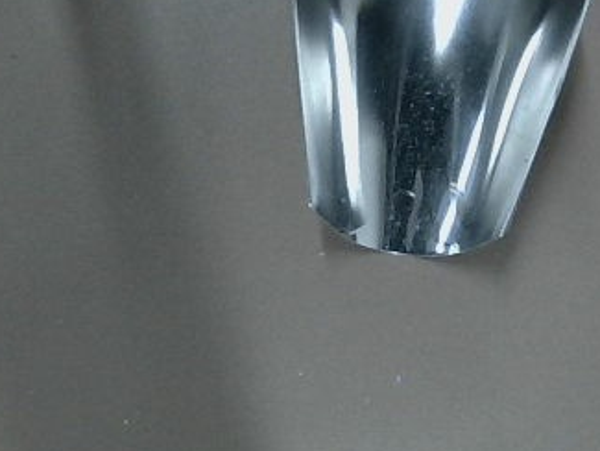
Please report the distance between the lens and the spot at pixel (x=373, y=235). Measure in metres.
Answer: 0.305 m
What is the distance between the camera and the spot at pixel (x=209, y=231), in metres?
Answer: 0.320 m
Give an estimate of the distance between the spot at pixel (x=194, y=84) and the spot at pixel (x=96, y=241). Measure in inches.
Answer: 2.7 in
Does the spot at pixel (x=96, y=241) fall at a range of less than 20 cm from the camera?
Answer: no
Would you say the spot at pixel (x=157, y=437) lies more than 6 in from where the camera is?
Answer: yes
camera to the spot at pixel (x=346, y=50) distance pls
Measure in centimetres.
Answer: 29.2 cm
